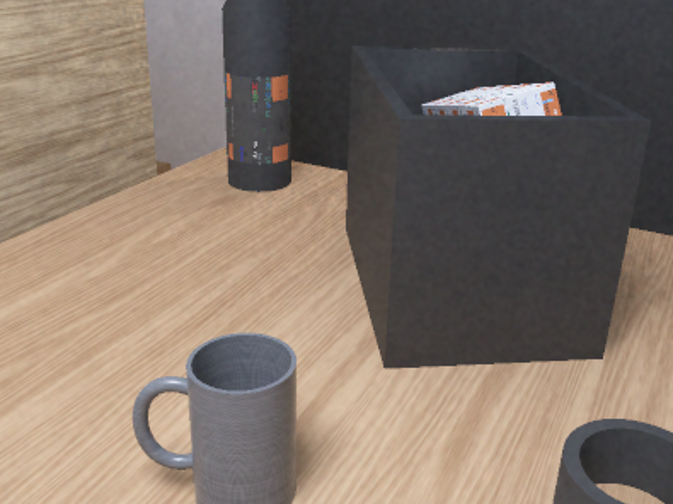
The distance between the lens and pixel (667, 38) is 992mm.
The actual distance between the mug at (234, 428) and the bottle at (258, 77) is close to 603mm.
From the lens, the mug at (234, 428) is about 445mm away.
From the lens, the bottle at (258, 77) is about 951mm away.
